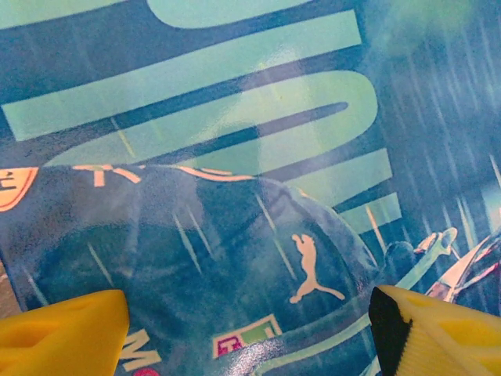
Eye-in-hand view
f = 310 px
- On the wrist camera, does the arm need to shift up or down to be pointed dead at the lettering at [143, 358]?
- down
- Let me know the depth of the lettering at [143, 358].
- 9 centimeters
- Is the lettering at [143, 358] located at the right of the gripper, in this picture? (yes/no)
- no
